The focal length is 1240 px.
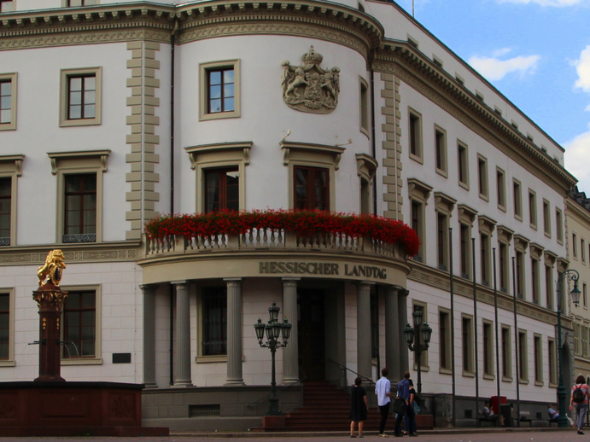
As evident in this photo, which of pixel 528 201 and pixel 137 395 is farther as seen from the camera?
pixel 528 201

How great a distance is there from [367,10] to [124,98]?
9642 millimetres

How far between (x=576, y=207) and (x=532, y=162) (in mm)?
11458

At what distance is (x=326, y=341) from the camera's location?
39463mm

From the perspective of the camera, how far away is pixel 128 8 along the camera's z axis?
3900 cm

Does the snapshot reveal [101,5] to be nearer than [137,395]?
No

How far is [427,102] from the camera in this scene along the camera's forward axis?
153 feet

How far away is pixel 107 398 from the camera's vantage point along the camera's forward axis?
93.1 feet

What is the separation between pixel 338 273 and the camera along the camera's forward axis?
124 feet

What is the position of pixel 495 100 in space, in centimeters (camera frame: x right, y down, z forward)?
(926, -558, 5708)

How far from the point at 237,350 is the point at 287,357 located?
1.48 m

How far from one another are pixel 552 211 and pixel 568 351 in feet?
24.6

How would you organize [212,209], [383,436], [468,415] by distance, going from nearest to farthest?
1. [383,436]
2. [212,209]
3. [468,415]

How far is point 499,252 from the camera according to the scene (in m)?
55.1

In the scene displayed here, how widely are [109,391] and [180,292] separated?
9449 mm

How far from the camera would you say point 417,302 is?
144 ft

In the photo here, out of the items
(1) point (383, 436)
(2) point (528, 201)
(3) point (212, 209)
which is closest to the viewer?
(1) point (383, 436)

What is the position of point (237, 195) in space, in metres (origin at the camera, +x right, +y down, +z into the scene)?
(-1.76, -0.78, 38.24)

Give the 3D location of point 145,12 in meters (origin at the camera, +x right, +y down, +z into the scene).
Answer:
(-4.71, -6.59, 39.18)

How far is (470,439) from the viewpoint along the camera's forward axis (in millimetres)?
27492

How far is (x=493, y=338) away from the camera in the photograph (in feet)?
171

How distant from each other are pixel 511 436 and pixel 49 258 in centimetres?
1230

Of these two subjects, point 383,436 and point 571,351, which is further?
point 571,351
